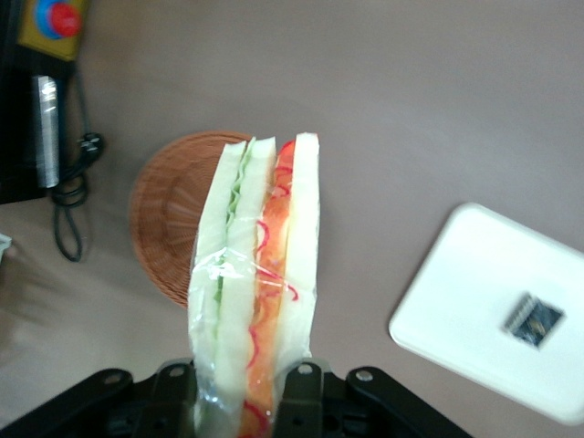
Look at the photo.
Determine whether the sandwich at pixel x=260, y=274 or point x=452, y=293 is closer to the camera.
The sandwich at pixel x=260, y=274
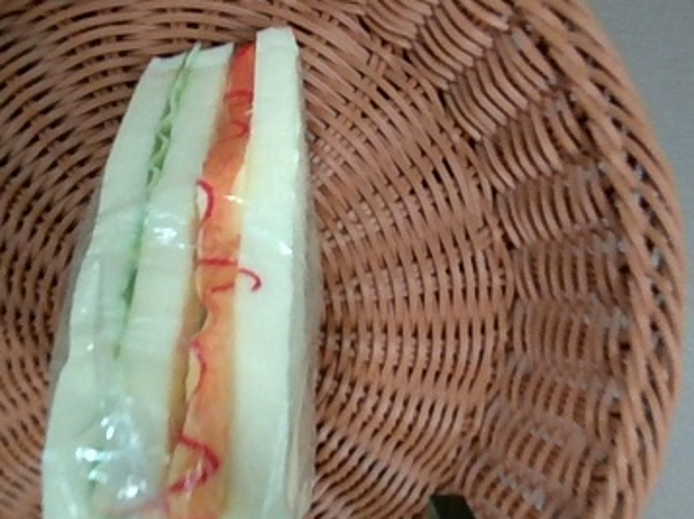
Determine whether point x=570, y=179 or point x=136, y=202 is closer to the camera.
Point x=136, y=202
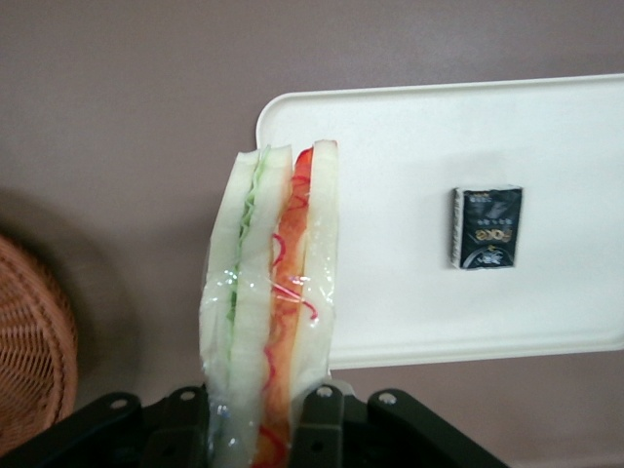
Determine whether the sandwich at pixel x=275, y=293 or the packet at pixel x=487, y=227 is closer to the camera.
The sandwich
